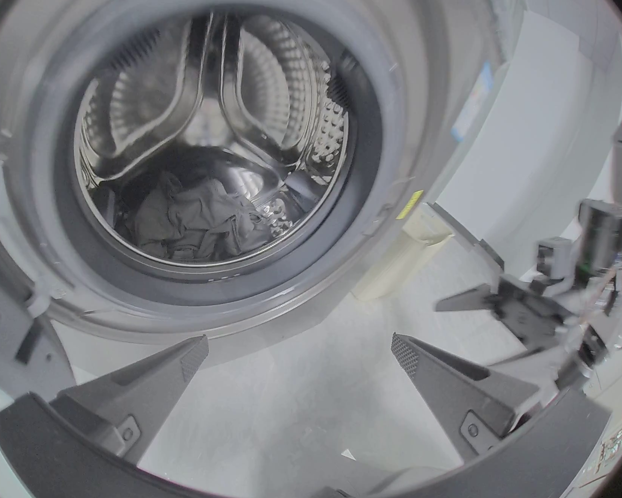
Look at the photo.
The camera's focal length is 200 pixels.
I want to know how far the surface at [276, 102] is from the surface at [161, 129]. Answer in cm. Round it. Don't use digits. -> Twenty-four centimetres.
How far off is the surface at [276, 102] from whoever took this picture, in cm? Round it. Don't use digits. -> Thirty-four centimetres.
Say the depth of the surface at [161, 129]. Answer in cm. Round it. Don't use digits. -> Twenty-five centimetres.
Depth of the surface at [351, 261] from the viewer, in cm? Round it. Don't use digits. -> Thirty-five centimetres.
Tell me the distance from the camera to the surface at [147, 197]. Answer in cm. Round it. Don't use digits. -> Twenty-five centimetres.
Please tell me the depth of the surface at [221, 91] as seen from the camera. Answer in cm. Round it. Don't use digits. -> Twenty-six centimetres.
